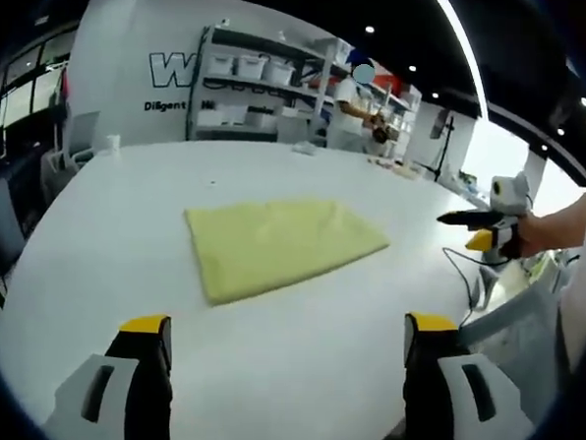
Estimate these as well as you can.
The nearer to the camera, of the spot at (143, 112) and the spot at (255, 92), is the spot at (143, 112).
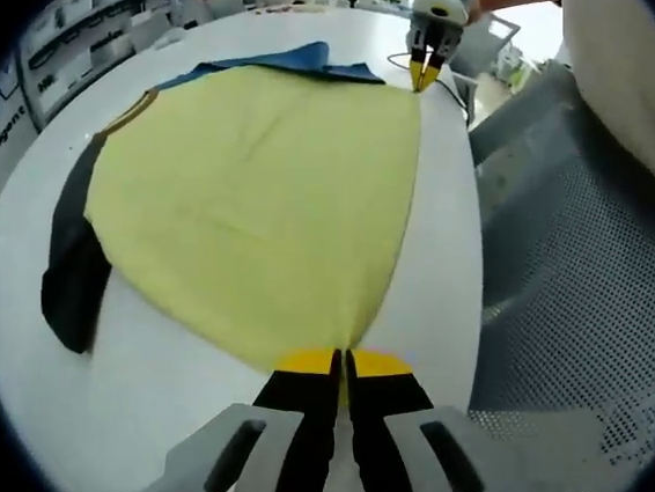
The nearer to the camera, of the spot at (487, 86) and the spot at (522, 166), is the spot at (522, 166).
